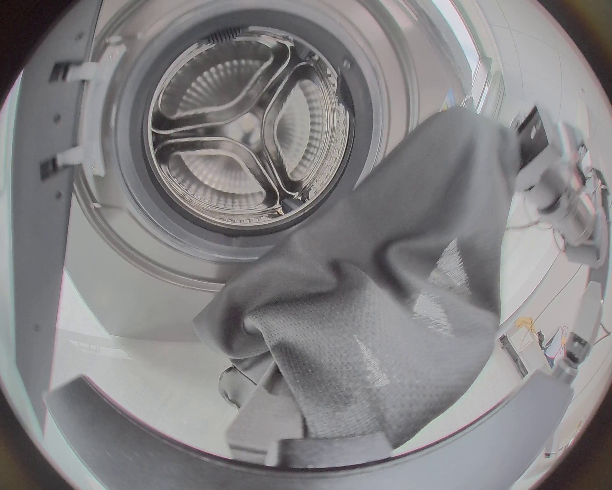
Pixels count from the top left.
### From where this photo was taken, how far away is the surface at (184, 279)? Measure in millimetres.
215

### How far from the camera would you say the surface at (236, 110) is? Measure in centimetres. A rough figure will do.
30

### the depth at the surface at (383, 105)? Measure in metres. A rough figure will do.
0.16

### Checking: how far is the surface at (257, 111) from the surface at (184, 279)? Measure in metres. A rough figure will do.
0.40

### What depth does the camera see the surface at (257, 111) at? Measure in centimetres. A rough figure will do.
32

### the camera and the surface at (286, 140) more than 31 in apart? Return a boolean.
False

